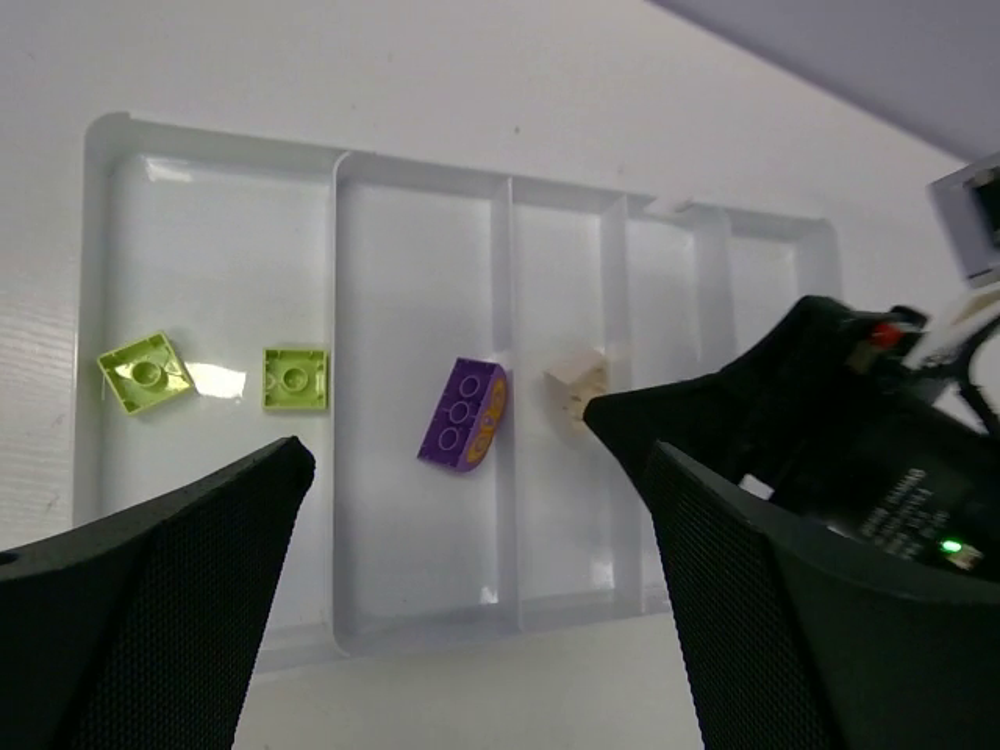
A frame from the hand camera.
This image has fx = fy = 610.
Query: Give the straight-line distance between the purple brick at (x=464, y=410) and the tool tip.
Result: 20.0 cm
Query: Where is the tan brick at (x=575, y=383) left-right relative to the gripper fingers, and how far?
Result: right 5.1 cm
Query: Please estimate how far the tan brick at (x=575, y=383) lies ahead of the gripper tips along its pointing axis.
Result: 15.6 cm
